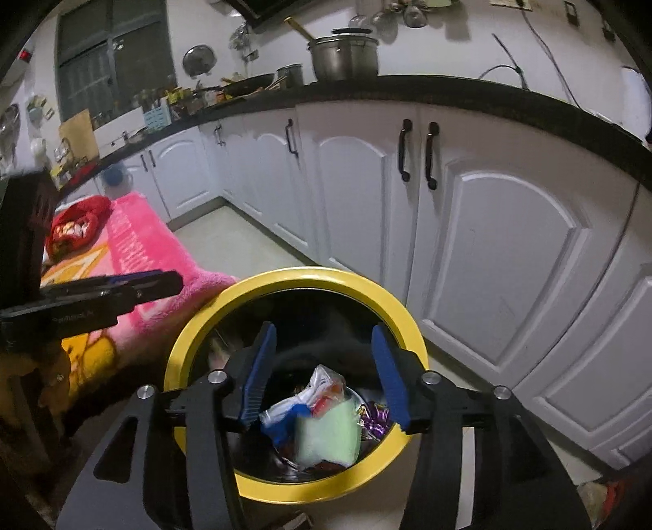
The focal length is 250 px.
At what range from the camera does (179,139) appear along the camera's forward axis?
134.0 cm

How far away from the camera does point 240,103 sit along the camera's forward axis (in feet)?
2.619

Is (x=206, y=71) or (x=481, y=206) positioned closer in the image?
(x=481, y=206)

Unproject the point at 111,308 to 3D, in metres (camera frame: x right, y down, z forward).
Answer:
(-0.122, 0.024, 0.104)

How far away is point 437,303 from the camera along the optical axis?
566mm

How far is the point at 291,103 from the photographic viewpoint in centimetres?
59.4

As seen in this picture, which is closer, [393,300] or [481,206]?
[393,300]

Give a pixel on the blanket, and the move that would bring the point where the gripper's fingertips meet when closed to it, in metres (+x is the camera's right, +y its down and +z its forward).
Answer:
(143, 237), offset (-0.342, -0.094, 0.252)

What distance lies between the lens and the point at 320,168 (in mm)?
669

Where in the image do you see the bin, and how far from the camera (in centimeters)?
(412,326), 23.5 centimeters

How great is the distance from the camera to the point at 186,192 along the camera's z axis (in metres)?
1.568

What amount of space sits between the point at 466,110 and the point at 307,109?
0.428m

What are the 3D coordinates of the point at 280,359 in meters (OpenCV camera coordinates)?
(-0.075, 0.160, 0.412)

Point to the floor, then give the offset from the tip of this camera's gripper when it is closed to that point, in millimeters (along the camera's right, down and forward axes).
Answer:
[228, 241], offset (-569, -194, 1290)

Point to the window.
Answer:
[110, 53]

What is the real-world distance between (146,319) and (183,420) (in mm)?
234

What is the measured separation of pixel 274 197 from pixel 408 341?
0.904 m

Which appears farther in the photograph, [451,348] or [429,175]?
[451,348]

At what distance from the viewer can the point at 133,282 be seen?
0.134 m

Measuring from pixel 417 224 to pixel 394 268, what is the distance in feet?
0.541

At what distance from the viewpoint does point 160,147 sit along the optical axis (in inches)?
50.38
